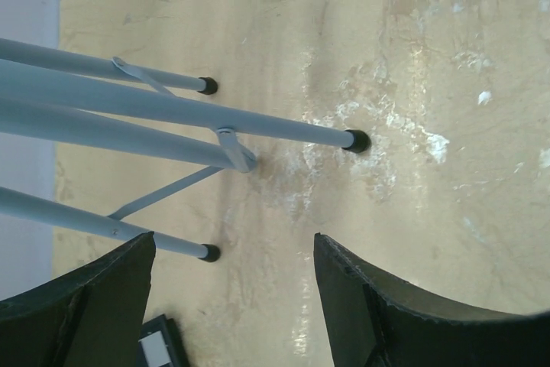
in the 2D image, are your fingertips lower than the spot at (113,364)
No.
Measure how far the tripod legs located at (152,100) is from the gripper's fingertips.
My estimate: 75 mm.
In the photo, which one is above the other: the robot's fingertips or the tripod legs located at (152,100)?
In the photo, the tripod legs located at (152,100) is above the robot's fingertips.
